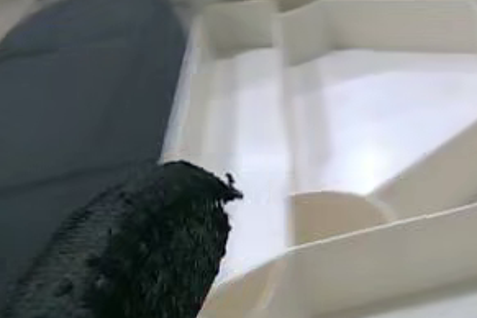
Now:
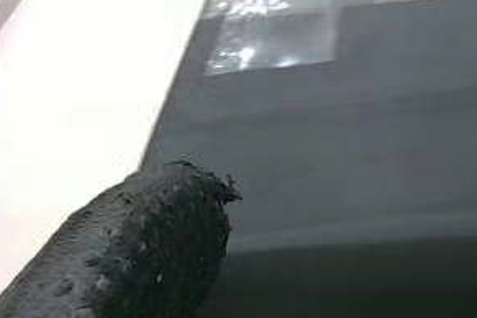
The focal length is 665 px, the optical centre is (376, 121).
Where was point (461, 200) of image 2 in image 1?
out of view
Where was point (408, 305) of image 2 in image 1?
out of view
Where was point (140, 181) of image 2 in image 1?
on the gripper
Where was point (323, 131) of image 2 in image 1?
out of view
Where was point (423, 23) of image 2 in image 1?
out of view
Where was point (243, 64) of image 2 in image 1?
out of view
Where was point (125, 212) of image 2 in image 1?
on the gripper
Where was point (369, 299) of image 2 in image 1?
out of view
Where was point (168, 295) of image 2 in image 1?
on the gripper
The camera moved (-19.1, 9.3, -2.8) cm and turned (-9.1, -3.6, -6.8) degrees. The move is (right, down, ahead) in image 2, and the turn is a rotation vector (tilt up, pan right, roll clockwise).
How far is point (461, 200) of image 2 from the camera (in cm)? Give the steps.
In image 1: out of view, so can't triangulate
Depth ≈ 20.5 cm
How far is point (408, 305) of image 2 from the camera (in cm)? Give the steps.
In image 1: out of view, so can't triangulate
Depth ≈ 20.3 cm
